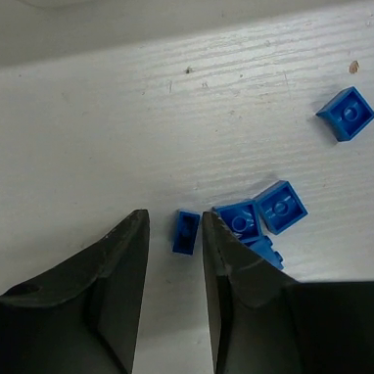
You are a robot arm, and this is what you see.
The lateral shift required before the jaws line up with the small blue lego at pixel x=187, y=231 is 0.1 inches to the right.
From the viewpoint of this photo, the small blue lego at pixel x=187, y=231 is 6.0 inches away.
